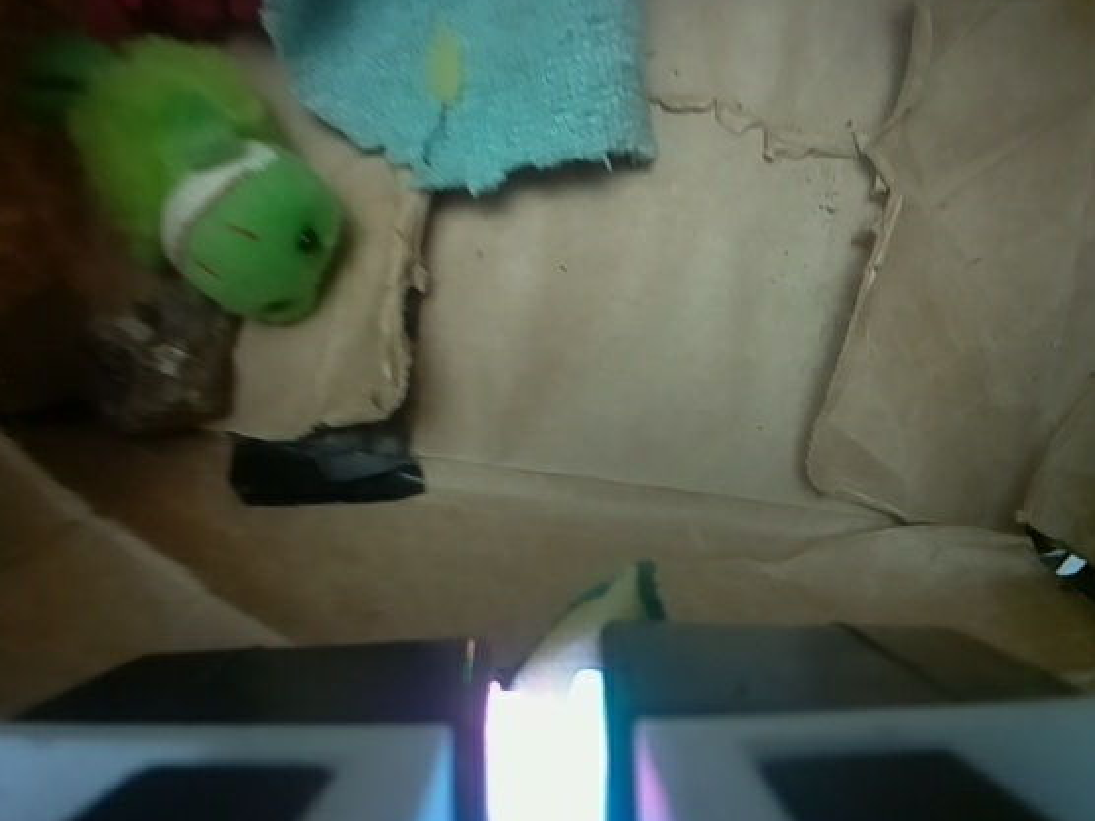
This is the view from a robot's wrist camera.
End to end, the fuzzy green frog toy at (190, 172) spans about 6.6 cm.
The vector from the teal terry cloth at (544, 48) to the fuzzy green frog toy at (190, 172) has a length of 7.3 cm.
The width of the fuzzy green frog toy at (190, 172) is 3.9 cm.
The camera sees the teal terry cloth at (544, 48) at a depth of 12.4 cm.
